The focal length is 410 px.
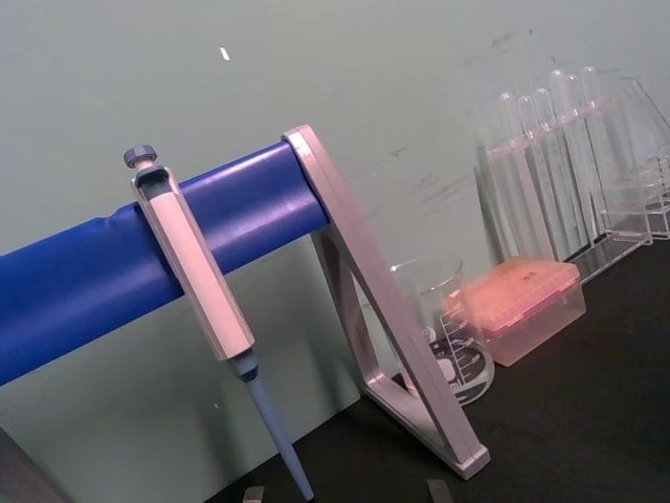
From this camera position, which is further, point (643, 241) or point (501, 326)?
point (643, 241)

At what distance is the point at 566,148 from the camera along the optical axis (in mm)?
463

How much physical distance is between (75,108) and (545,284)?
0.417 m

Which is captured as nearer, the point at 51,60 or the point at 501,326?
the point at 51,60

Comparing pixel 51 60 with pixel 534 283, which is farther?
pixel 534 283

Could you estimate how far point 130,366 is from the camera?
35.5 centimetres

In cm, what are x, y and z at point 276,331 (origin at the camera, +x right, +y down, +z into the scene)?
(-5.7, 8.3, 39.5)

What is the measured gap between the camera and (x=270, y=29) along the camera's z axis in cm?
34.1

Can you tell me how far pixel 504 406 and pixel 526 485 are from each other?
6.5 cm

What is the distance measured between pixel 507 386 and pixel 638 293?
16.5 cm

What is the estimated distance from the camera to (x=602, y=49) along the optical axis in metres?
0.450

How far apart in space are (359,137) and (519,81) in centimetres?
18.8

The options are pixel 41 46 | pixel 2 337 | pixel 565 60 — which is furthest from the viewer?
pixel 565 60

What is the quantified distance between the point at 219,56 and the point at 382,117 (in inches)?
6.02

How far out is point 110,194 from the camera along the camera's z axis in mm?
327

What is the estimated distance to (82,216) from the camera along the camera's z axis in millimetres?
323

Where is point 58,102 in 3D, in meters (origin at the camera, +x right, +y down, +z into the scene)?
(-0.208, -0.107, 0.304)

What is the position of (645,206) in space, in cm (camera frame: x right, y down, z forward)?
(37.1, -4.6, 49.0)

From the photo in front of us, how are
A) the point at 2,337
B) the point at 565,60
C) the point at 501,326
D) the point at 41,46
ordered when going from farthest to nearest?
1. the point at 565,60
2. the point at 501,326
3. the point at 41,46
4. the point at 2,337

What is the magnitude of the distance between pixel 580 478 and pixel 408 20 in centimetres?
38.4

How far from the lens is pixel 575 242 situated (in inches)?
19.09

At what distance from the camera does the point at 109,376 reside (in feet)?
1.147

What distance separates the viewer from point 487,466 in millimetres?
283
